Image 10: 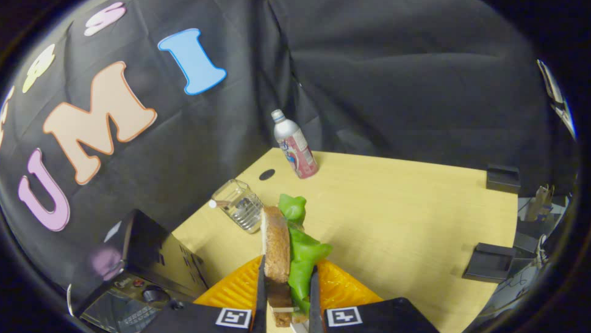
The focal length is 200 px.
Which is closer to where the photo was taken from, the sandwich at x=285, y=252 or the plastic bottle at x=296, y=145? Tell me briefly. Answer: Going with the sandwich.
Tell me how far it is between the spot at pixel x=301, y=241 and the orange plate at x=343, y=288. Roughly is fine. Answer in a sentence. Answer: I'd say 4 cm.
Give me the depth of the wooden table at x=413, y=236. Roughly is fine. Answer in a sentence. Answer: Its depth is about 25 cm.
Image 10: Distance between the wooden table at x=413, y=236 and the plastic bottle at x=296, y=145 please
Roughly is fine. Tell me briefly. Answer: roughly 33 cm
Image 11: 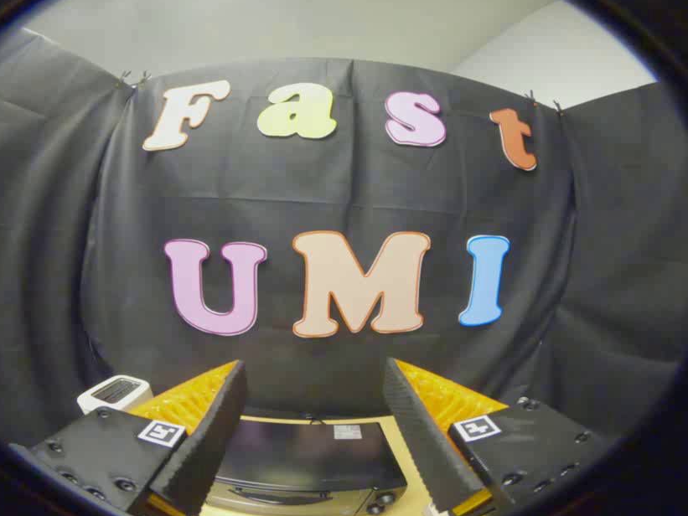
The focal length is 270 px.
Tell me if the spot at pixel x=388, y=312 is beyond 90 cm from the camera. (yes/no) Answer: No.
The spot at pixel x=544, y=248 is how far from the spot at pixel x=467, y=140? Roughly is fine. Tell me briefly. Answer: Close to 50 cm.
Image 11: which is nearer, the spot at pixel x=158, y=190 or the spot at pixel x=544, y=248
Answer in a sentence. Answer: I'd say the spot at pixel x=158, y=190.
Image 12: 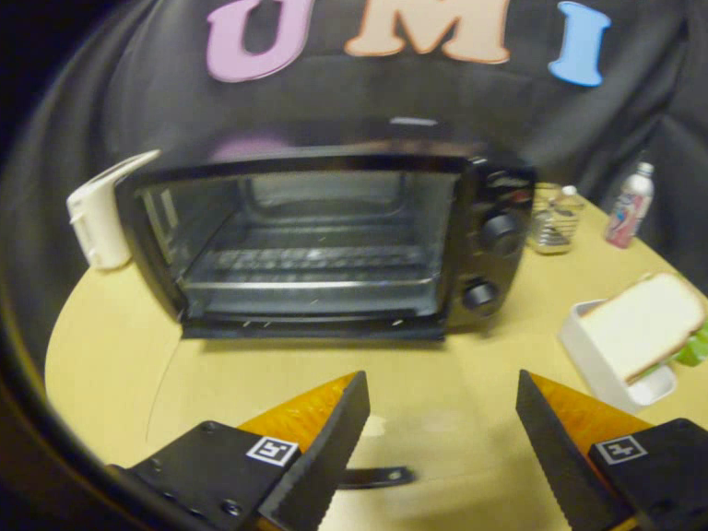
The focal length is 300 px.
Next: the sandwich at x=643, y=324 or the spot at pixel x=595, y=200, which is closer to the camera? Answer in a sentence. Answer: The sandwich at x=643, y=324 is closer.
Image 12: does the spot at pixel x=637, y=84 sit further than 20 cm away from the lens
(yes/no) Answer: Yes.
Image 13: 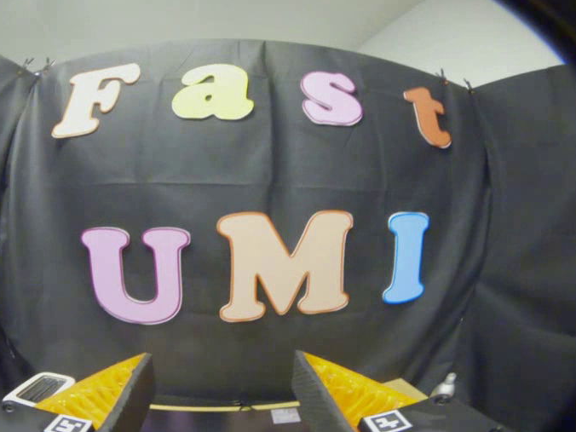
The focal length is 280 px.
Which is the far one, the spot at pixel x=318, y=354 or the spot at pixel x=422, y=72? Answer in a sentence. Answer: The more distant is the spot at pixel x=422, y=72.
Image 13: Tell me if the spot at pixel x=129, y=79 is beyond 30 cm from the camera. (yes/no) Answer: Yes.
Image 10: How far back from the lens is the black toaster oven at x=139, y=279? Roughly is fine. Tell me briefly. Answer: Approximately 13 cm.
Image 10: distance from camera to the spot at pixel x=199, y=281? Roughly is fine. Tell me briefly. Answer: Approximately 27 cm.
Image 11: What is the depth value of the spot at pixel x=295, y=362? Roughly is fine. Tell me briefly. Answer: Approximately 69 cm.
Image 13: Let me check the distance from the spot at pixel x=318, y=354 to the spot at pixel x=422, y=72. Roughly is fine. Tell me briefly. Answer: Around 131 cm.
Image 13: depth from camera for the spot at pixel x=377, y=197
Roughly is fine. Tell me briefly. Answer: Around 80 cm.
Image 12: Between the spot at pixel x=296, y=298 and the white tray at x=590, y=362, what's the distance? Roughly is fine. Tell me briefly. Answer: Just about 29 cm.
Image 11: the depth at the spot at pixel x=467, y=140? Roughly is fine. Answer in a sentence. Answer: That's 74 cm.
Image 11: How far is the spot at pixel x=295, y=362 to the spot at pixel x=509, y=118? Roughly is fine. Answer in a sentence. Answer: It comes to 120 cm.
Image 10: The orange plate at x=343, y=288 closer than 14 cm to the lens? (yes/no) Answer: Yes.
